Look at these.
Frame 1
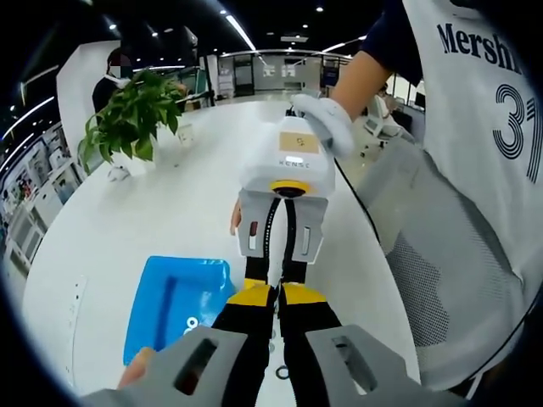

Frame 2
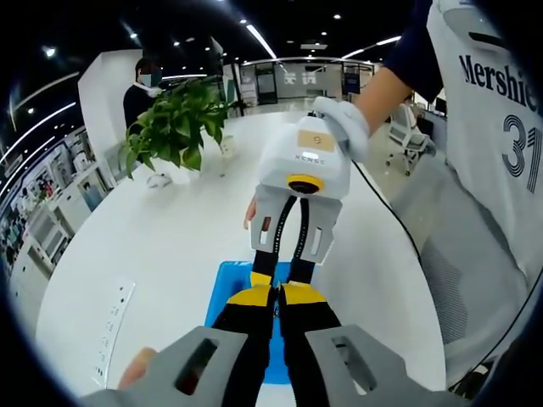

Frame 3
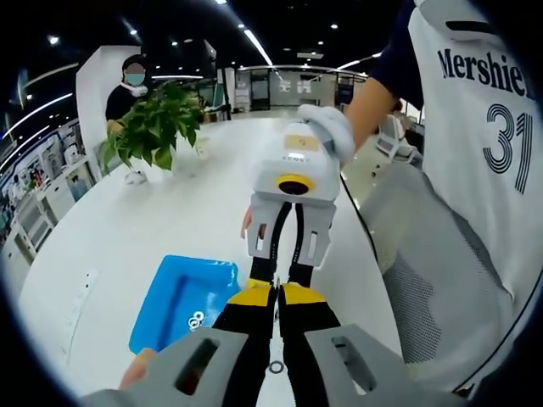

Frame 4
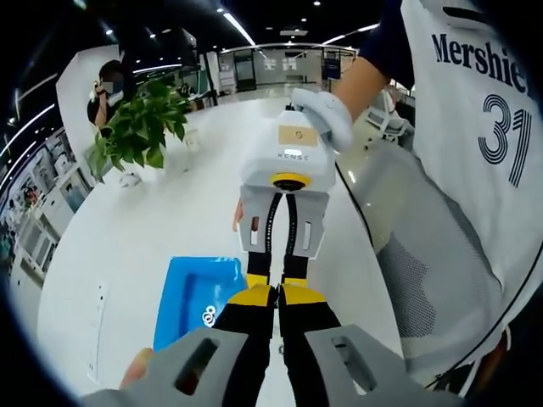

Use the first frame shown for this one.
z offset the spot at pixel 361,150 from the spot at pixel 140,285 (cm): 214.5
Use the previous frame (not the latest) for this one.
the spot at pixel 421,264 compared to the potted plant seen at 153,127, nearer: spot at pixel 421,264
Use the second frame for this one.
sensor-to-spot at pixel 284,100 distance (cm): 555.7
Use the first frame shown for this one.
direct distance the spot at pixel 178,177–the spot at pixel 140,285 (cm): 35.5
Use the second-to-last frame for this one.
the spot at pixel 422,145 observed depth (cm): 259.3
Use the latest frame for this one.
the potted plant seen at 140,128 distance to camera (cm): 34.8
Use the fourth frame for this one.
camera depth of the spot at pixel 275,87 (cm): 521.7
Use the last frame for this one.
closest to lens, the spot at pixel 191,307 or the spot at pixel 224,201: spot at pixel 191,307
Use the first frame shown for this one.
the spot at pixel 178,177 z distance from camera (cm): 45.2
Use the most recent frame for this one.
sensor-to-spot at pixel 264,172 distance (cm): 11.6
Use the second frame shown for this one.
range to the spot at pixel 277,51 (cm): 419.7
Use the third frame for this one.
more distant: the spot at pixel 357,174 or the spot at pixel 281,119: spot at pixel 357,174
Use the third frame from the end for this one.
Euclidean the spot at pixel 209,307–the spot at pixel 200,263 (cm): 13.6
